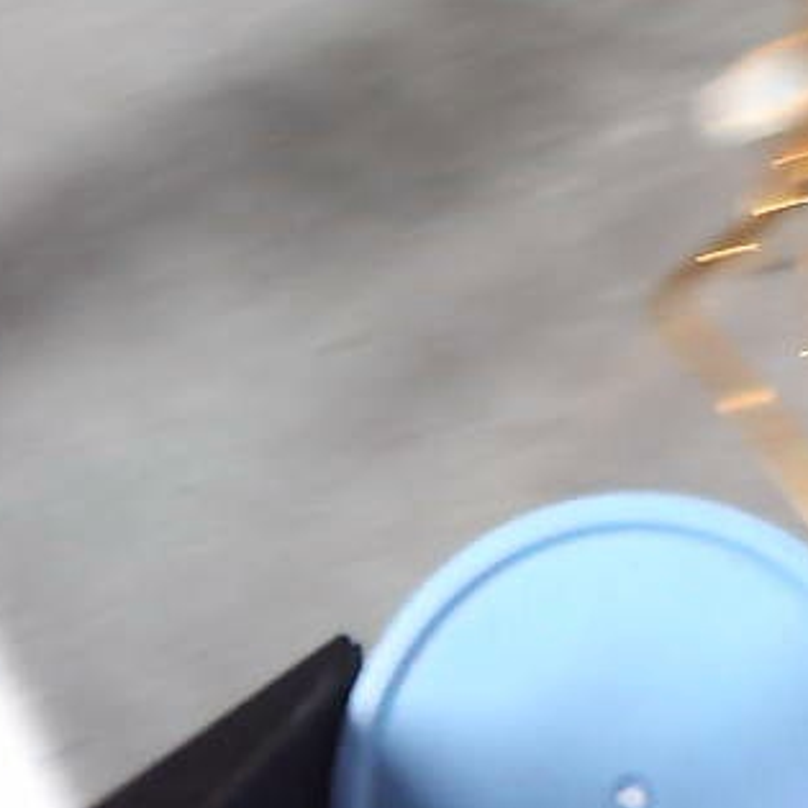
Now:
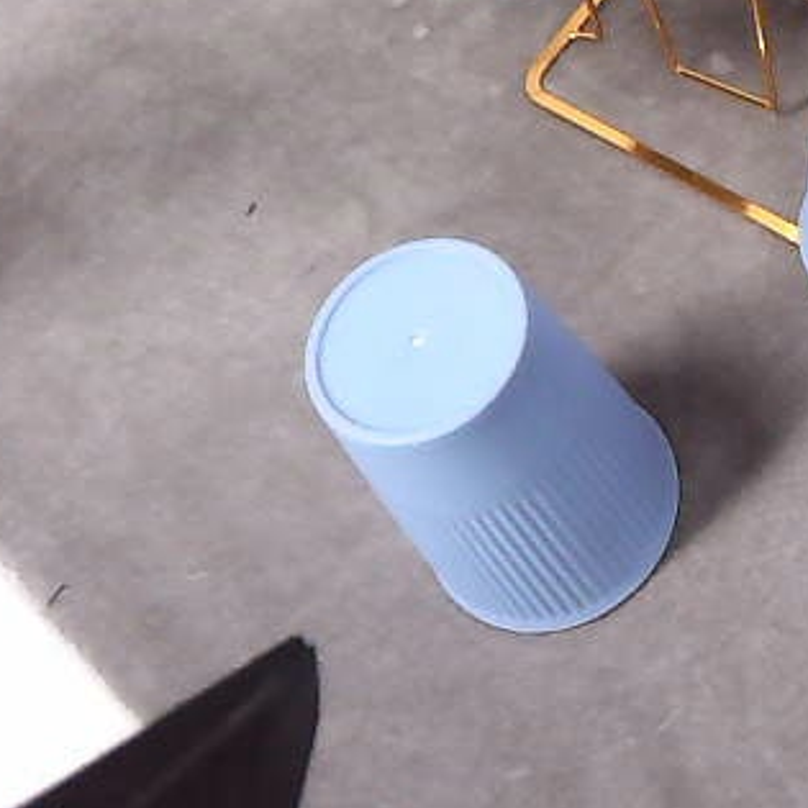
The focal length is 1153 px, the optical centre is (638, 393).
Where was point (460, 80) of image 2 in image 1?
[583, 268]
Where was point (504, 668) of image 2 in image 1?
out of view
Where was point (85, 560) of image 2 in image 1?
[96, 718]
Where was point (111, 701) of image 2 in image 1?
out of view
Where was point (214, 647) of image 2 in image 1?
out of view
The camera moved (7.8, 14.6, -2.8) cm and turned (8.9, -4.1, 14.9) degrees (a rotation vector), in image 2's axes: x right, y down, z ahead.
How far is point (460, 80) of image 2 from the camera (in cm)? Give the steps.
In image 1: (583, 268)
Lens distortion: small
Corrected for the turn = (583, 268) rotated by (-8.9, 4.1, -14.9) degrees = (658, 453)
Parallax in y = 453 - 80 = 373 px
Pixels from centre = 453 - 393 = 60 px
Depth = (focal length * move down - pixels from centre * move ahead) / parallax = (1153 * 14.6 - 60 * (-2.8)) / 373 = (16833.8 - (-168)) / 373 = 17001.8 / 373 = 45.6 cm
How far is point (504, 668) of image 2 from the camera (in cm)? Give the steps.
In image 1: out of view, so can't triangulate
Depth ≈ 34.3 cm
